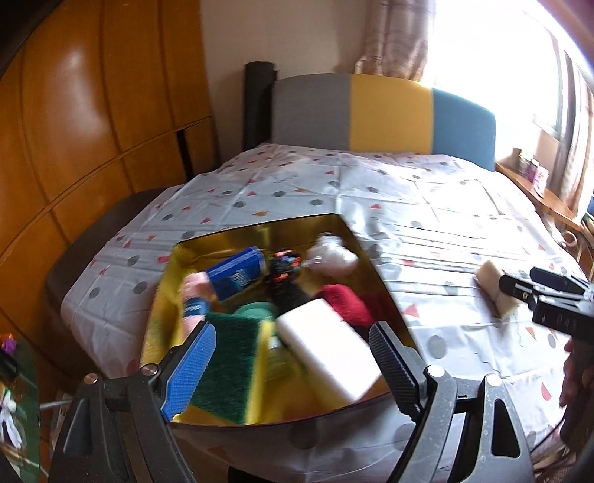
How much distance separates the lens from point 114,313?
298 mm

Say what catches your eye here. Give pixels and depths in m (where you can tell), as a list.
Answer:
- gold box [259,232]: 0.364 m
- white bedsheet [371,193]: 0.535 m
- bright window [512,55]
- glossy wooden wardrobe [92,111]
- dark roll [257,100]: 0.974 m
- headboard [386,115]: 0.798 m

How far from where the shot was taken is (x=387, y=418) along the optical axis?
6.92 inches

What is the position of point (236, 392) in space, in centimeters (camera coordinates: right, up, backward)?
(-4.8, -11.5, -16.9)

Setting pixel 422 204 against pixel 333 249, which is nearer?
pixel 333 249

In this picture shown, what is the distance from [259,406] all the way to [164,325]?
161 millimetres

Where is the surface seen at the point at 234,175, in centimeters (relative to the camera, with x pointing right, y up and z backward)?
(-18.6, 27.4, -69.0)

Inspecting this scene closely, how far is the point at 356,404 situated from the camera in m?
0.15

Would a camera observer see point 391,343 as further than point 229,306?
No

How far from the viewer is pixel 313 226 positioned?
14.57 inches

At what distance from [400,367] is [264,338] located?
0.14 metres

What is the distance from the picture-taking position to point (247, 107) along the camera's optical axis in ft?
3.31

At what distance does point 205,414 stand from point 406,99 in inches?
46.87

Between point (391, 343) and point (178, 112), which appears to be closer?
point (391, 343)

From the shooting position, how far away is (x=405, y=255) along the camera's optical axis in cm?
35.4

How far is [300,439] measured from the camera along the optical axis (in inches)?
6.83

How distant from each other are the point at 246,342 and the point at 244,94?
1.28 m

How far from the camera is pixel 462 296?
11.07 inches
